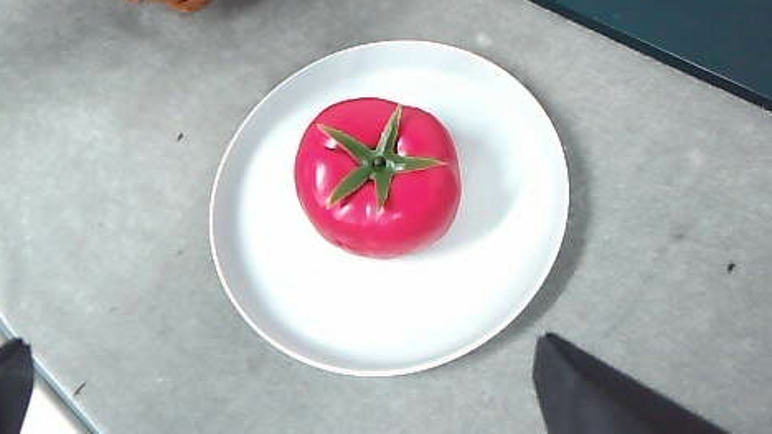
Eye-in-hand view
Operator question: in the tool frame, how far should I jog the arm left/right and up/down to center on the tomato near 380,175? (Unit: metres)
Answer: It's 0.043 metres to the right and 0.047 metres down in the gripper's frame.
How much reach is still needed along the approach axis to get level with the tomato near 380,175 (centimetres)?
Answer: Still 20.9 centimetres.
